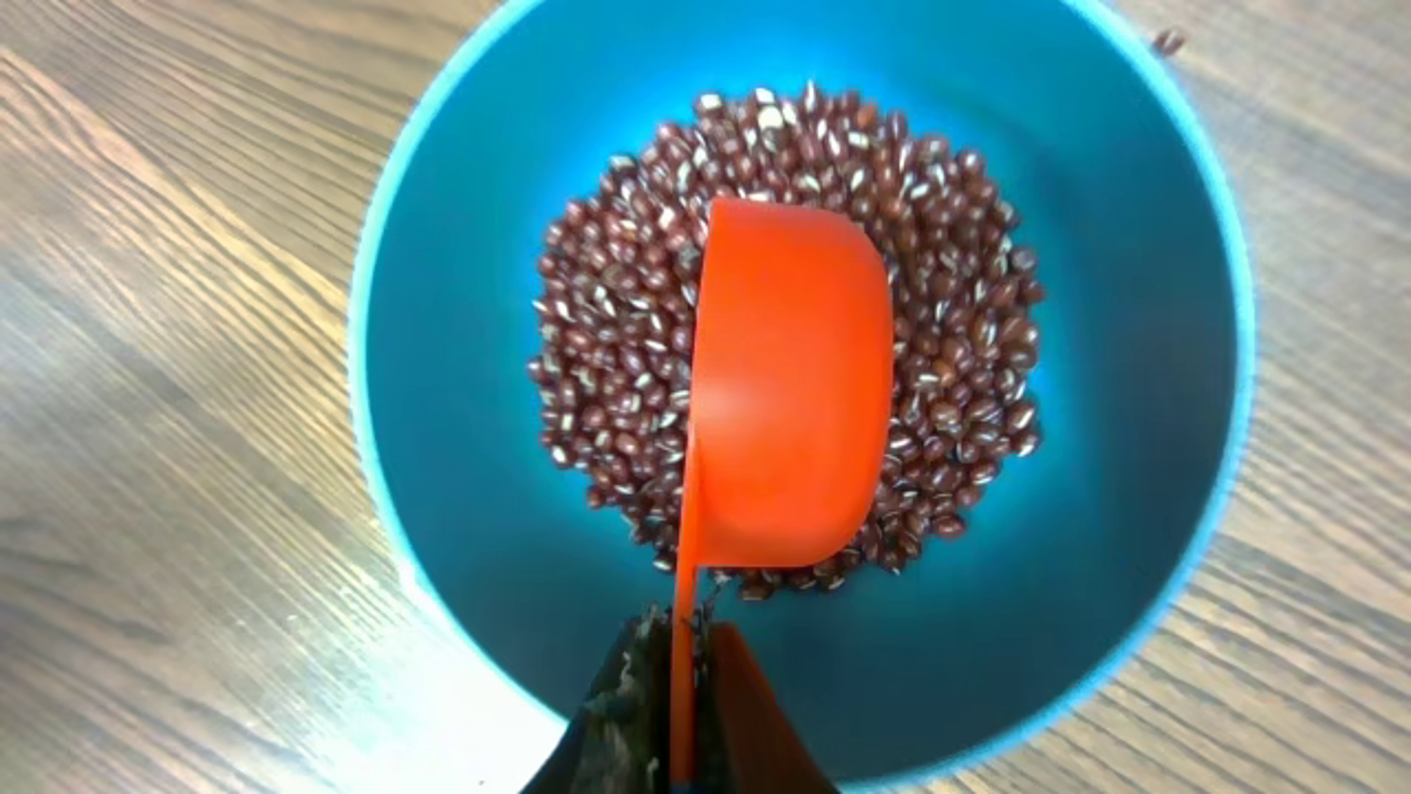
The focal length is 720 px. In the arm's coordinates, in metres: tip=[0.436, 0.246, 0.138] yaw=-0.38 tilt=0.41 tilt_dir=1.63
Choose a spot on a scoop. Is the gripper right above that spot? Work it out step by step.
Scoop: pixel (790, 378)
Going straight down, the gripper lands at: (781, 477)
Gap right in the image ≈ 0.011 m
Gap up in the image ≈ 0.037 m
Image right, in the arm's axes = (cos(yaw), sin(yaw)) = (cos(-0.38), sin(-0.38)) = (0.929, -0.371)
Image up, in the arm's axes = (-sin(yaw), cos(yaw)) = (0.371, 0.929)
Move = gap right × image right + gap up × image up = 0.011 × (0.929, -0.371) + 0.037 × (0.371, 0.929) = (0.024, 0.030) m
Goal = tip + move = (0.436, 0.246) + (0.024, 0.030) = (0.460, 0.276) m
Length of the move = √(0.024² + 0.030²) = 0.038 m
Lined up (within 0.02 m)? 0.038 ≥ 0.02, so no
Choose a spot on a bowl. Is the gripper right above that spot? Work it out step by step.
Bowl: pixel (922, 664)
Going straight down, the gripper lands at: (781, 477)
Gap right in the image ≈ 0.037 m
Gap up in the image ≈ -0.027 m
Image right, in the arm's axes = (cos(yaw), sin(yaw)) = (cos(-0.38), sin(-0.38)) = (0.929, -0.371)
Image up, in the arm's axes = (-sin(yaw), cos(yaw)) = (0.371, 0.929)
Move = gap right × image right + gap up × image up = 0.037 × (0.929, -0.371) + (-0.027) × (0.371, 0.929) = (0.024, -0.039) m
Goal = tip + move = (0.436, 0.246) + (0.024, -0.039) = (0.460, 0.207) m
Length of the move = √(0.024² + (-0.039)²) = 0.046 m
Lined up (within 0.02 m)? 0.046 ≥ 0.02, so no
